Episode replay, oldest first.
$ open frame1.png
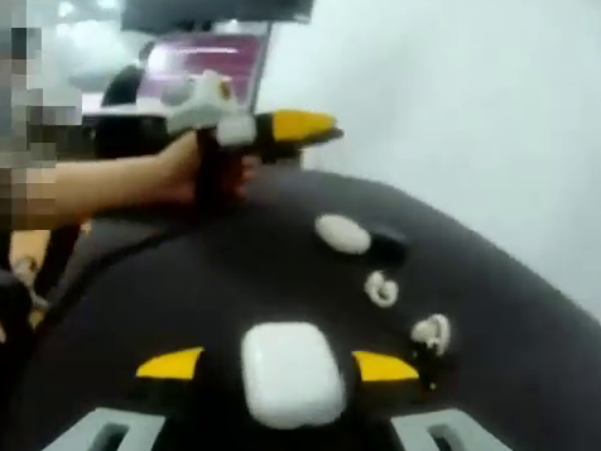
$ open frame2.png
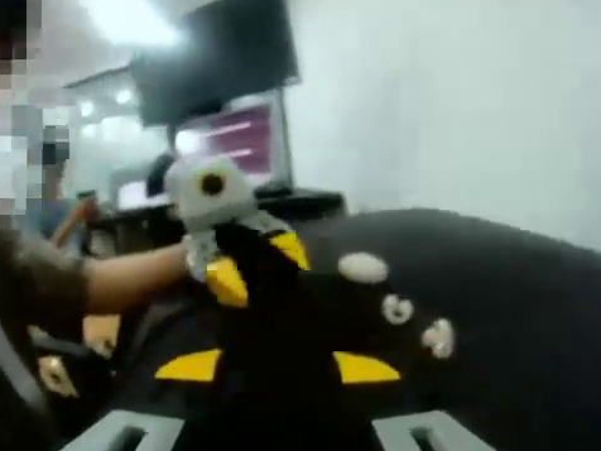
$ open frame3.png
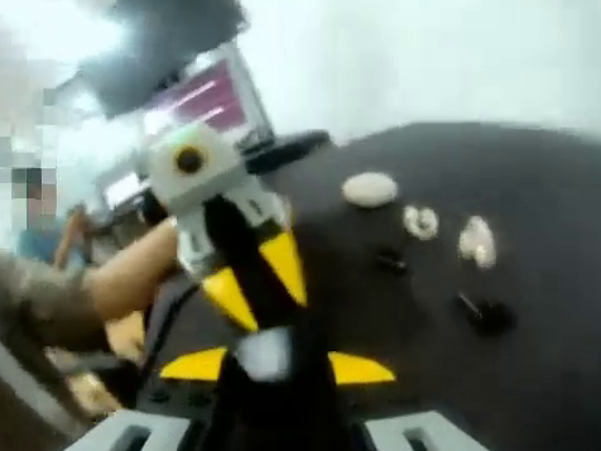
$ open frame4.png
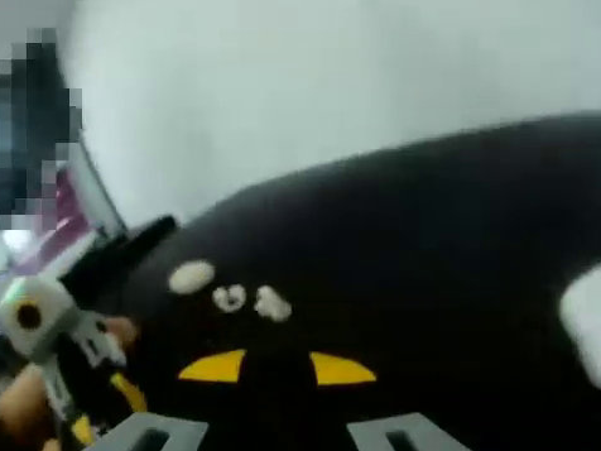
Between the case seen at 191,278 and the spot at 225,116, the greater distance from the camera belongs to the spot at 225,116.
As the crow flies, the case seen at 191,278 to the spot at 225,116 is 0.616 meters.
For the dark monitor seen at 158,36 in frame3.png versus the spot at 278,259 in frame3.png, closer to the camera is the spot at 278,259 in frame3.png.
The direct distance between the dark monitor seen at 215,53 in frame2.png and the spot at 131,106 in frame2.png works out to 2.215 meters.
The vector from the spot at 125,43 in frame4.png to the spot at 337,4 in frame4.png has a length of 0.975 meters.
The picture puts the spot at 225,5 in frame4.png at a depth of 0.504 meters.
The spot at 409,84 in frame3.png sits 0.677 meters from the camera.
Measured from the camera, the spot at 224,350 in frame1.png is 0.128 meters away.
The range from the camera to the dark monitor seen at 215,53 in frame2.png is 0.653 meters.
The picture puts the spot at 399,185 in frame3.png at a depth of 0.309 meters.
